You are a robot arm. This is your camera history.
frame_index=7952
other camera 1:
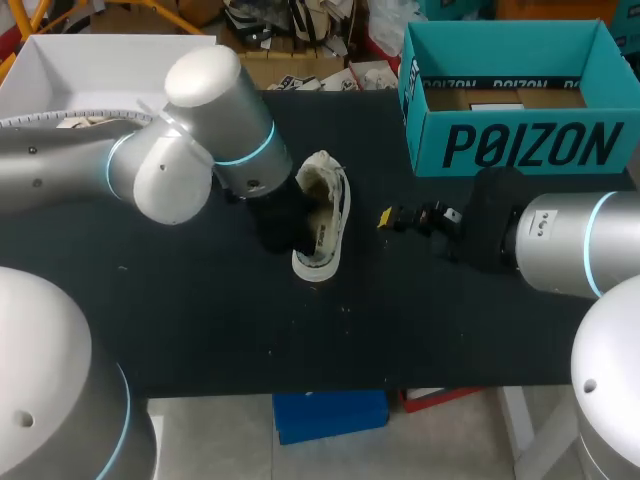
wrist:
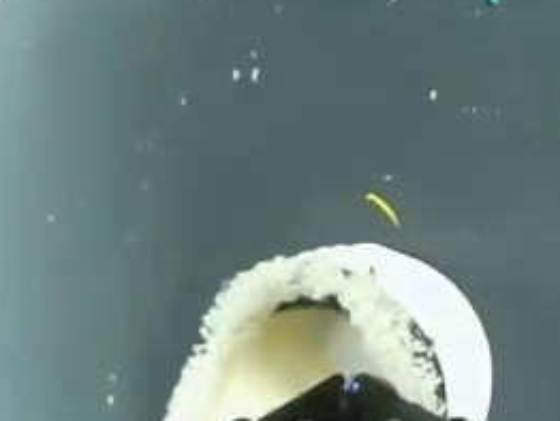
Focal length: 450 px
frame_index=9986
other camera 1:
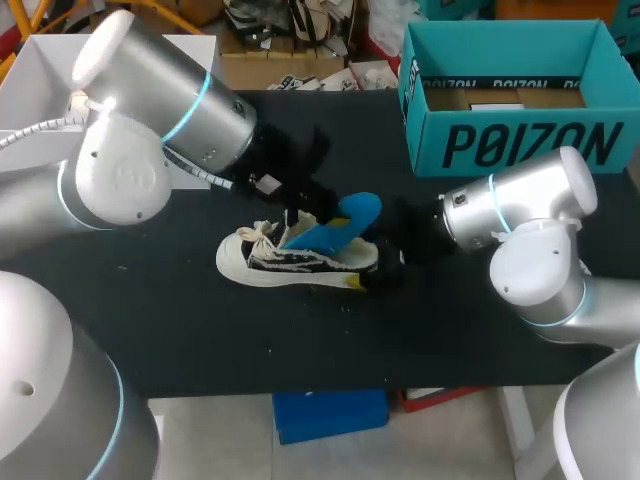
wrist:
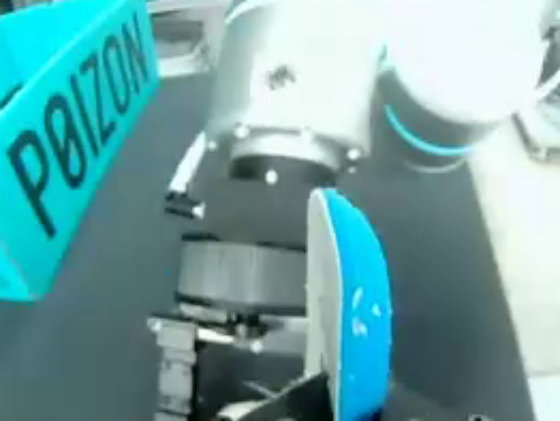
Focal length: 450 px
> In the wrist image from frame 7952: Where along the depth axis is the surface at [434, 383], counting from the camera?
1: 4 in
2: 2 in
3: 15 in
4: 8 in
1: 4 in
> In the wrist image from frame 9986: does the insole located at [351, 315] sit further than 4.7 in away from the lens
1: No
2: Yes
1: No
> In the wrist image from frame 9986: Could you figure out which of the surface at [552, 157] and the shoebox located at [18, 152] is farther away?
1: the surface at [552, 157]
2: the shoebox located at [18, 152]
1: the surface at [552, 157]
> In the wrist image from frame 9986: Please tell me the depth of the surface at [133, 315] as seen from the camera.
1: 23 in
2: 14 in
2: 14 in
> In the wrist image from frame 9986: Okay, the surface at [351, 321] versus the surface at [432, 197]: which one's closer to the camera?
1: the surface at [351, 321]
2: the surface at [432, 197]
1: the surface at [351, 321]
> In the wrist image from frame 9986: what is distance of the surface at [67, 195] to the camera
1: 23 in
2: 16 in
2: 16 in
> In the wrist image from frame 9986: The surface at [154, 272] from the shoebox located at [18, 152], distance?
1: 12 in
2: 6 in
2: 6 in
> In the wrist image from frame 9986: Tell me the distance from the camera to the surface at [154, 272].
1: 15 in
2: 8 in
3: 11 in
1: 15 in
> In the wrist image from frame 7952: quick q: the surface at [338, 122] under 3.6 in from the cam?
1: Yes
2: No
2: No
